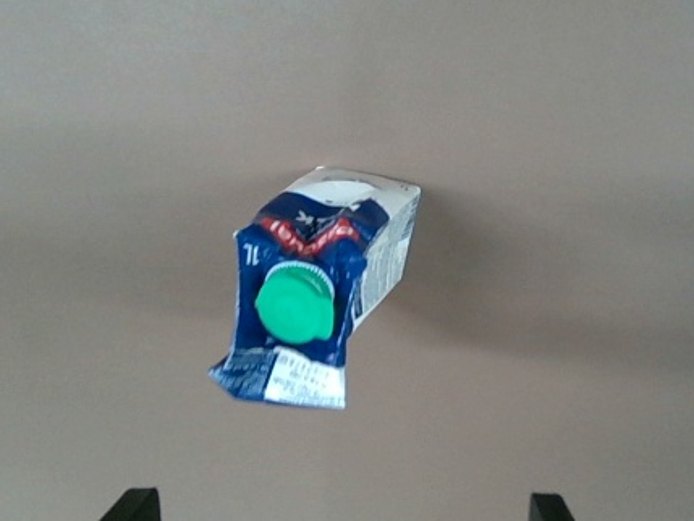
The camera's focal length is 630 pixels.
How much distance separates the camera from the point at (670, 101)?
15.0 in
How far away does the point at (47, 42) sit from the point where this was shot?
18.2 in
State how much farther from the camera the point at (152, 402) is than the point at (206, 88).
3.5 in
